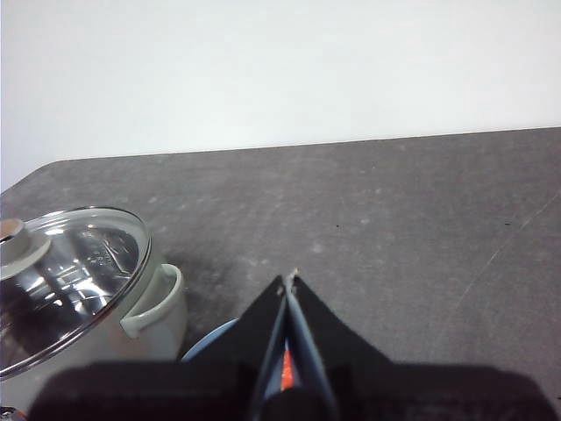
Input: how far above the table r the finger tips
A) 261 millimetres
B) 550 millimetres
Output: A
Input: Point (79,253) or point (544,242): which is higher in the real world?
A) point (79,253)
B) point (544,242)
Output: A
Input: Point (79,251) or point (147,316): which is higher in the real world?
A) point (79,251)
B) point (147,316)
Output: B
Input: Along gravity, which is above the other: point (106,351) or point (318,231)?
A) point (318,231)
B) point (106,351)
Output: B
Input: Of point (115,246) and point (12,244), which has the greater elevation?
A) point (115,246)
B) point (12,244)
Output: B
